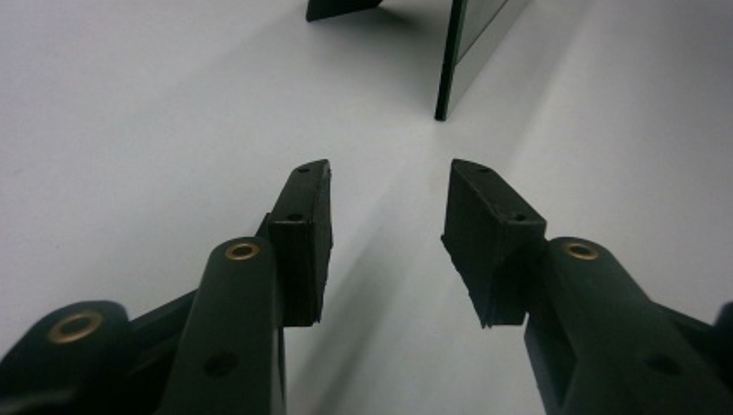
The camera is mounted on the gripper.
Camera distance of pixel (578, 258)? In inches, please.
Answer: 2.9 inches.
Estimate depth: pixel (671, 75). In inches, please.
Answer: 9.7 inches.
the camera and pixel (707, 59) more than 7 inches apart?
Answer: Yes.
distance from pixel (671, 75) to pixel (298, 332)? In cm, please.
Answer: 28.7 centimetres.
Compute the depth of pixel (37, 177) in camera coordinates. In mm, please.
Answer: 132 millimetres.
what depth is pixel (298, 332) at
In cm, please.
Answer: 12.0 centimetres.
